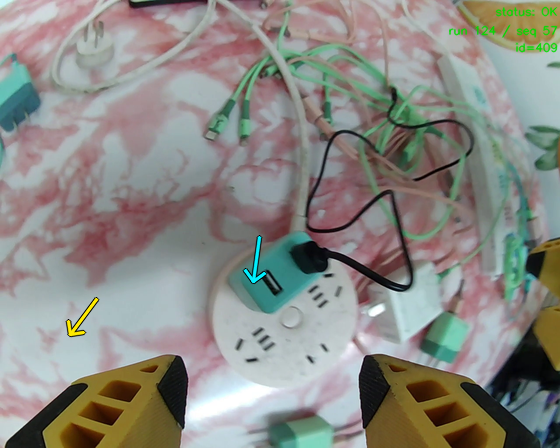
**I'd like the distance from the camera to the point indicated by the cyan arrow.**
~13.2 centimeters

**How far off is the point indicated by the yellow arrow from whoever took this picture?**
~16.1 centimeters

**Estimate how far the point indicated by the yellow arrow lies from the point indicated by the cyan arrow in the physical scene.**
~14.8 centimeters

